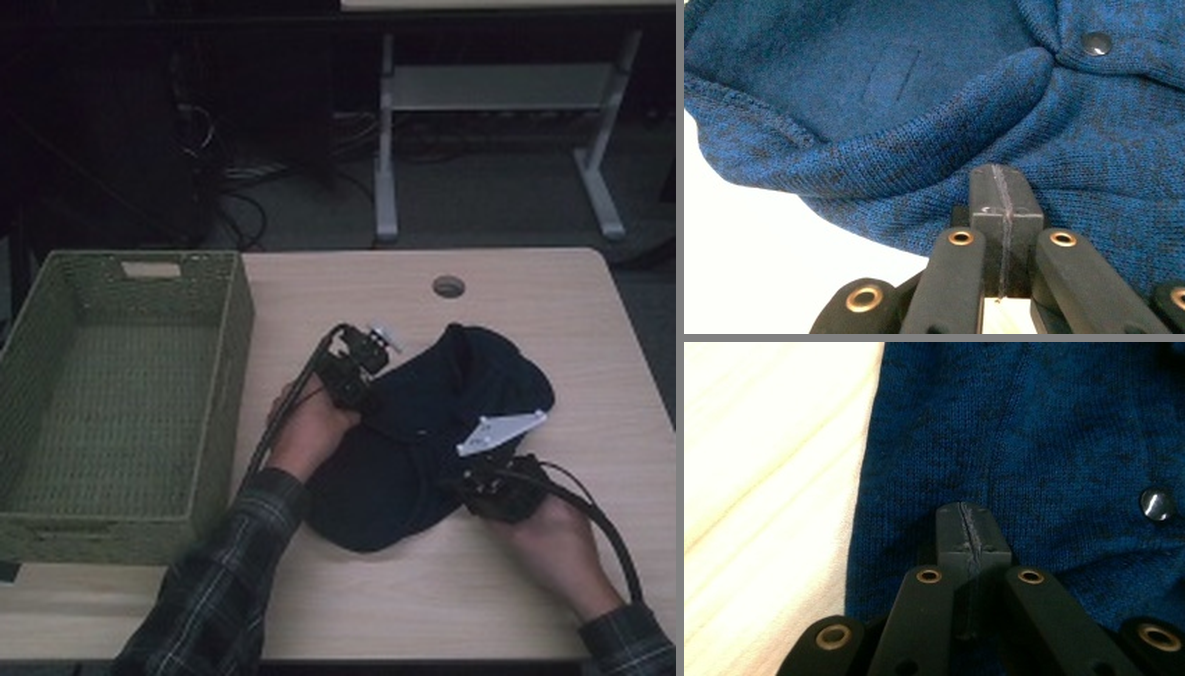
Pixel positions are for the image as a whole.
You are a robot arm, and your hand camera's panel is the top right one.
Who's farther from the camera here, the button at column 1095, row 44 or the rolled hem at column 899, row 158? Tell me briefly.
The button.

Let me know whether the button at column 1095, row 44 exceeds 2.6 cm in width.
No

